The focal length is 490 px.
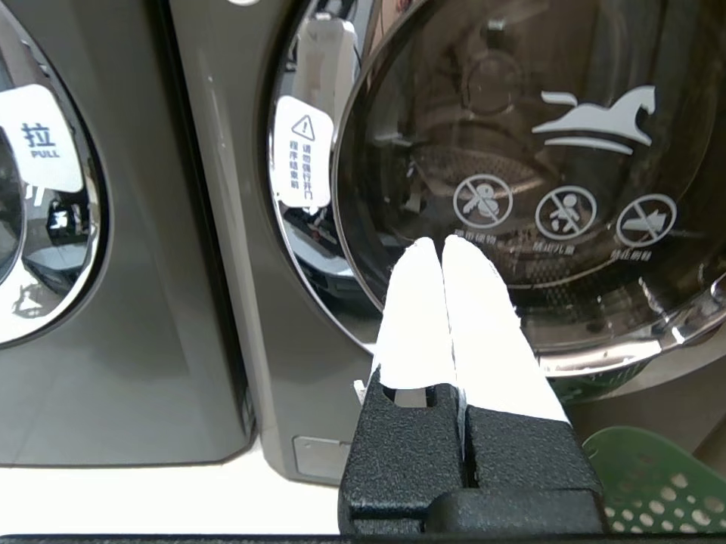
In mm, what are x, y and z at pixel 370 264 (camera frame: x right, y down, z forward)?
(8, -7, 479)

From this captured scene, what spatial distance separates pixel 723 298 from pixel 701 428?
0.970 feet

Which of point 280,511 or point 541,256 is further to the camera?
point 280,511

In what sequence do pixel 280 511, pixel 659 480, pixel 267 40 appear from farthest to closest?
pixel 280 511
pixel 659 480
pixel 267 40

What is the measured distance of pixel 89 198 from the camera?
1.616ft

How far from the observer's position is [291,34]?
36.4 cm

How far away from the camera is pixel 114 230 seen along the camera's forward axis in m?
0.521

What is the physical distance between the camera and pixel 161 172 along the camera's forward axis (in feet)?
1.633

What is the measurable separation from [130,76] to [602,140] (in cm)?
40.1

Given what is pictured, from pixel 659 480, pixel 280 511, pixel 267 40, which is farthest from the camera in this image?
pixel 280 511

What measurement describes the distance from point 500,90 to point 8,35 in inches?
15.18

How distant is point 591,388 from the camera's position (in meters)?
0.545

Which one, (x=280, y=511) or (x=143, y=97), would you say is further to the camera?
(x=280, y=511)

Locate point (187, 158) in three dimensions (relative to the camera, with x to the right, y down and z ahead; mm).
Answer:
(-174, -114, 505)

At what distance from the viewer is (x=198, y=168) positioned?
51.9 centimetres

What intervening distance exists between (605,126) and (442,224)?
159 mm

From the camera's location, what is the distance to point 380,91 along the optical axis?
1.247 feet

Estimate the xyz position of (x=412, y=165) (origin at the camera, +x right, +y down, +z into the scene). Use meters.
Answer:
(0.043, -0.092, 0.420)

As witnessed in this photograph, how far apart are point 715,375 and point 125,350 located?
2.430 feet

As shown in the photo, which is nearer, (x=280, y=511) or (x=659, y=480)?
(x=659, y=480)

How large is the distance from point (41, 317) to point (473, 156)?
0.514 m

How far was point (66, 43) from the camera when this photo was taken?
407 millimetres

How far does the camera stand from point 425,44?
357 mm
